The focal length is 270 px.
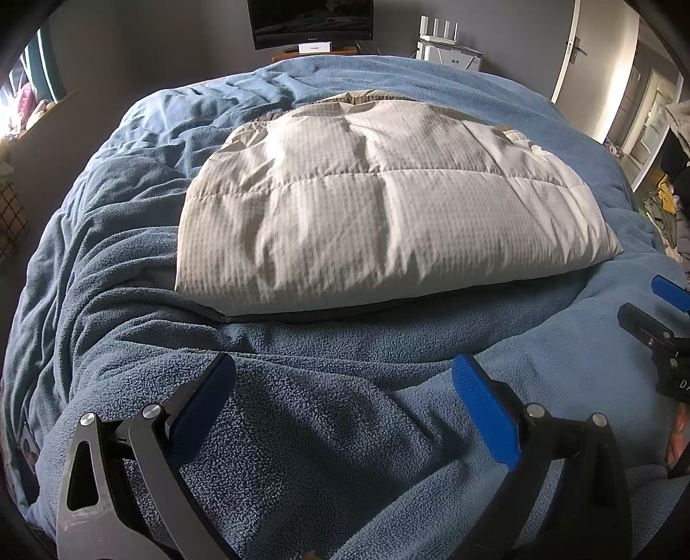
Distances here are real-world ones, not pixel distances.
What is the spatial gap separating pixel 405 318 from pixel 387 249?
0.073 meters

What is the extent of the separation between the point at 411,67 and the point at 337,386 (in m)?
0.793

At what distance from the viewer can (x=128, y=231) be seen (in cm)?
24.3

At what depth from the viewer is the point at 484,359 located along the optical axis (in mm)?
215

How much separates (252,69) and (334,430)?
1.969 meters

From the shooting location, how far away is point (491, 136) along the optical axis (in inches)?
10.81

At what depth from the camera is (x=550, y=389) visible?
0.582 feet

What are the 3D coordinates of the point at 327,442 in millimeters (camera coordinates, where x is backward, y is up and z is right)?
(-143, -100, -11)

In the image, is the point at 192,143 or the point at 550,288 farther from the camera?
the point at 192,143

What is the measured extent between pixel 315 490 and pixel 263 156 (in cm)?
30.9

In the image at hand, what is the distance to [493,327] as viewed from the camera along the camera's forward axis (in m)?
0.240

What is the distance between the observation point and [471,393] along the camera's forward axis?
0.092 metres

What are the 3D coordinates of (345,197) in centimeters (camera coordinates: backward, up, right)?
(-21.9, 7.3, 0.1)

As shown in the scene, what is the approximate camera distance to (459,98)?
49.0 cm

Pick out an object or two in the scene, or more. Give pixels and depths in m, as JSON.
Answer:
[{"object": "blue fleece blanket", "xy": [301, 414], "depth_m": 0.147}]

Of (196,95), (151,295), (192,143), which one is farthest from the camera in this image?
(196,95)

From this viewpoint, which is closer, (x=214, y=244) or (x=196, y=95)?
(x=214, y=244)

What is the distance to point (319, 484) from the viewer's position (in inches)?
4.98
